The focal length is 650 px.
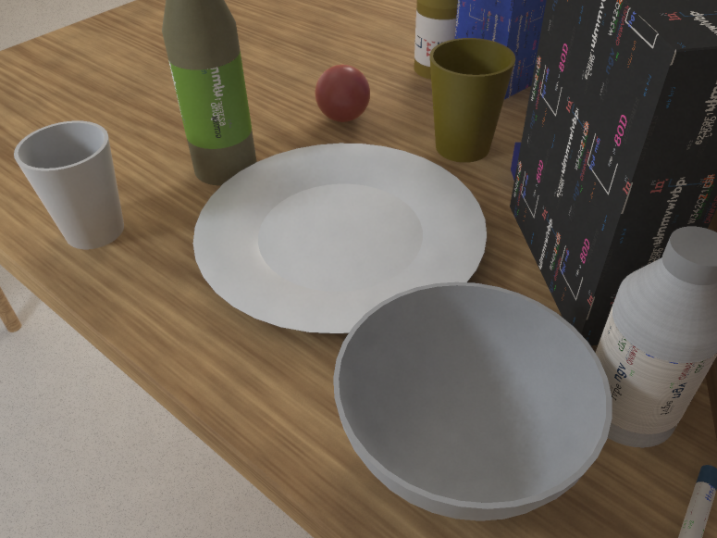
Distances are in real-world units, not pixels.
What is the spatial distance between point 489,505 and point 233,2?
818 millimetres

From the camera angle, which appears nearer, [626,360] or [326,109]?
[626,360]

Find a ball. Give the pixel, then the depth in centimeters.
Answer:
[342, 93], 64.1 centimeters

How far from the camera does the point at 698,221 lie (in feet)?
1.271

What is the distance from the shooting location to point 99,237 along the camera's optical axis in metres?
0.538

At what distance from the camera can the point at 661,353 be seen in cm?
34.3

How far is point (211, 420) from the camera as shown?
0.420m

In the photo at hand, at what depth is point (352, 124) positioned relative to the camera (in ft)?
2.226

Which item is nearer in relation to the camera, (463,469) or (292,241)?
(463,469)

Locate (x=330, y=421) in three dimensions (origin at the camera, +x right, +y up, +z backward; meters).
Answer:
(-0.018, -0.098, -0.418)

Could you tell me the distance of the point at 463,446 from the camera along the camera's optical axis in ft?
1.309

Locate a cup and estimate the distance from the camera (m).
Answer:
(468, 95), 0.567 m

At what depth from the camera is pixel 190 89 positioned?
0.540 m

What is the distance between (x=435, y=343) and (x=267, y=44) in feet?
1.756

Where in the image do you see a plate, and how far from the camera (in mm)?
(336, 233), 546 mm

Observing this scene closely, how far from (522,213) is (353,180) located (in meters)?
0.155

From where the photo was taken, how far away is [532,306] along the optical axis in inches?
15.97

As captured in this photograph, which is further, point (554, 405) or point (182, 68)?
point (182, 68)

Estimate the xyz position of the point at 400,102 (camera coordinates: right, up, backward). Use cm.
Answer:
(4.5, 18.1, -71.0)

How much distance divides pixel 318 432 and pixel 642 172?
0.245m
